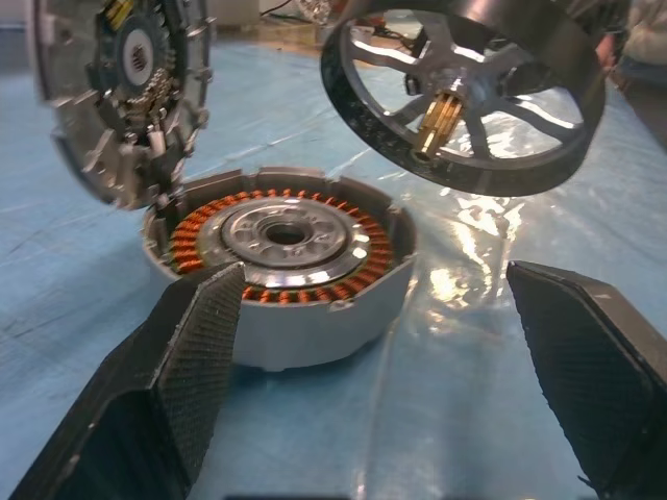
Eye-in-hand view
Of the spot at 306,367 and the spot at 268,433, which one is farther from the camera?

spot at 306,367

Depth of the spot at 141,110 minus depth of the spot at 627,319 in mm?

66

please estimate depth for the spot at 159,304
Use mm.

73

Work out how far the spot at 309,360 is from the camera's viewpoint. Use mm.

119

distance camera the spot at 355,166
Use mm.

273

